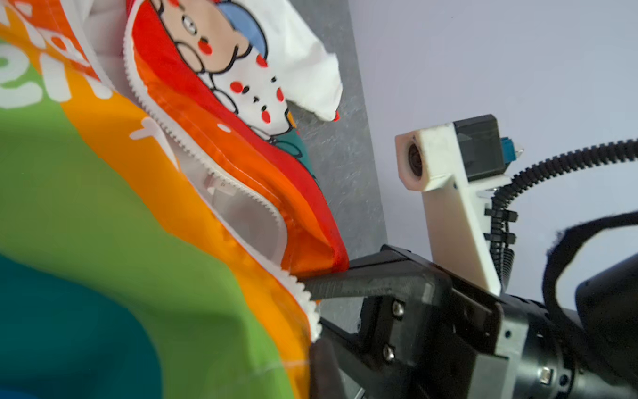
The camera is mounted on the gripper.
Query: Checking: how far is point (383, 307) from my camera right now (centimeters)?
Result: Somewhere near 17.7 cm.
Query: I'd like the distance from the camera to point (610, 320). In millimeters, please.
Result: Roughly 161 mm.
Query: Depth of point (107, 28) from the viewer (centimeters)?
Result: It's 18.5 cm away.
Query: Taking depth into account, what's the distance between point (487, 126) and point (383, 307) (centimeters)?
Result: Somewhere around 10.4 cm.
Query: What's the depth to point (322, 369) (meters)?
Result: Looks like 0.079 m.
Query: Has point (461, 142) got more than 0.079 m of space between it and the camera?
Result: Yes.
